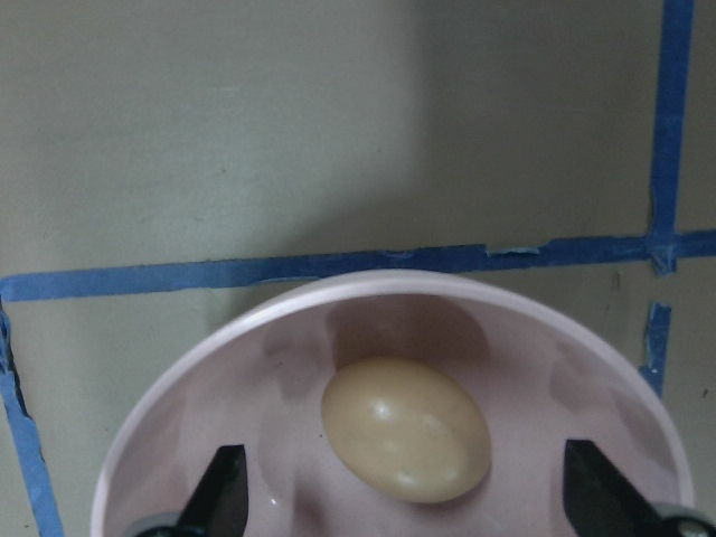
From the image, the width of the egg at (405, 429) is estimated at 5.8 centimetres.
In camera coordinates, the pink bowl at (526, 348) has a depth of 17.0 centimetres.
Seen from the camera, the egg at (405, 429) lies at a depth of 15.8 centimetres.
